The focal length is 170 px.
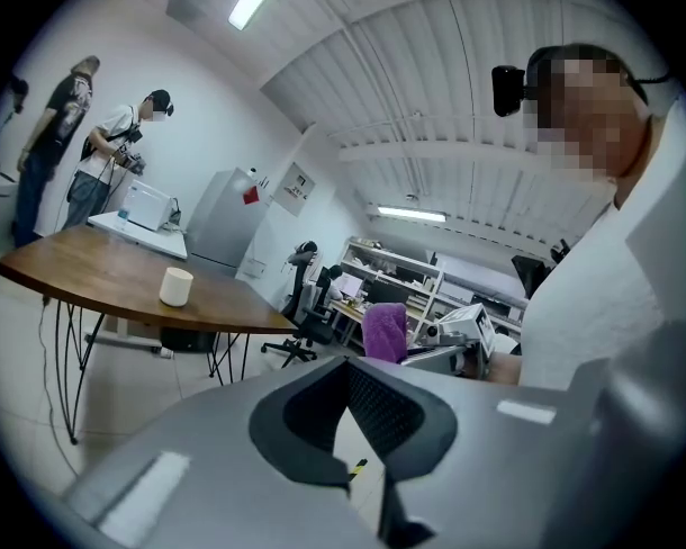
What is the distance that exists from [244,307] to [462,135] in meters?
2.56

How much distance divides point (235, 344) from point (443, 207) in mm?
3790

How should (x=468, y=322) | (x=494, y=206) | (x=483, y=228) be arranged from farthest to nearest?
(x=483, y=228)
(x=494, y=206)
(x=468, y=322)

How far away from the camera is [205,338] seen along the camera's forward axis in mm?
1157

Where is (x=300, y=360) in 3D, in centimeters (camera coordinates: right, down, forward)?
(-49.2, 100.5, 183.1)

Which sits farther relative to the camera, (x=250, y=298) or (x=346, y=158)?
(x=346, y=158)

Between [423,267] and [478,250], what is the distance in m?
1.42

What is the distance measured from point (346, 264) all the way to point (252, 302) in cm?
302.8

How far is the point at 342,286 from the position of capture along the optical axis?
3191mm

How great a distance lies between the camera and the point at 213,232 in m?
1.30

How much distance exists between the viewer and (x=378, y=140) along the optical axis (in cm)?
203.0

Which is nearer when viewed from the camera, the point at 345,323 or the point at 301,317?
the point at 301,317

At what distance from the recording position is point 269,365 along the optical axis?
5.009 feet

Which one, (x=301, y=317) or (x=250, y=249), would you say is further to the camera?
(x=250, y=249)

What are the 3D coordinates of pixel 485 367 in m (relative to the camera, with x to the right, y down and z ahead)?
(0.195, 0.129, 0.175)

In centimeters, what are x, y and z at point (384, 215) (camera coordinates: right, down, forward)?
(101.7, -146.9, 402.0)

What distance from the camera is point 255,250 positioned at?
2104mm

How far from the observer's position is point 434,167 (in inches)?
79.98

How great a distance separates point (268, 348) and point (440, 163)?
3.28 meters

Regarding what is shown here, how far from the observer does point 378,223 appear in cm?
424.5

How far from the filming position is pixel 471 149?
136.2 cm

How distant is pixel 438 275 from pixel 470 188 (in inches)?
62.10

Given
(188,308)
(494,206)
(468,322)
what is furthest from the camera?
(494,206)
